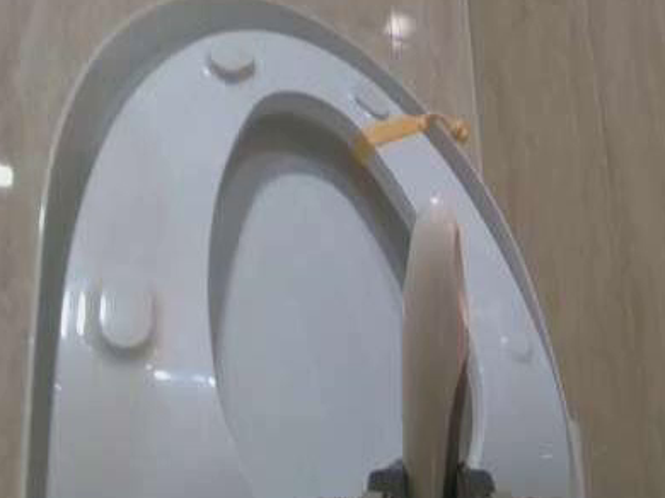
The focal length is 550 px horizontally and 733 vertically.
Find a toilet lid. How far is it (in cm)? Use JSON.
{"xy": [260, 326], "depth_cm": 41.4}
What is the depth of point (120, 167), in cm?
36.3
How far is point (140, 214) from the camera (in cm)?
35.2
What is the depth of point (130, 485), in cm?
28.1
